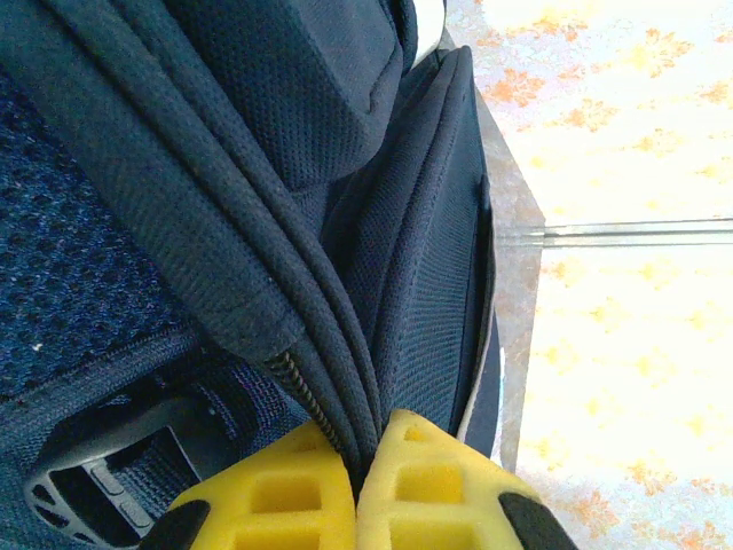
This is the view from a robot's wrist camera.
In this picture, how far from the camera is pixel (661,174)? Use centimetres. Number only. Answer: 56.2
how far away is pixel (528,125) from the camera in this shot
Use centimetres. Number only. Answer: 53.2
Find the real distance, not the image one, between pixel (353,207) and pixel (160,199). Use centimetres. Number only. Answer: 7.5
Which has more distance from the camera: pixel (482,55) or pixel (160,199)? Answer: pixel (482,55)
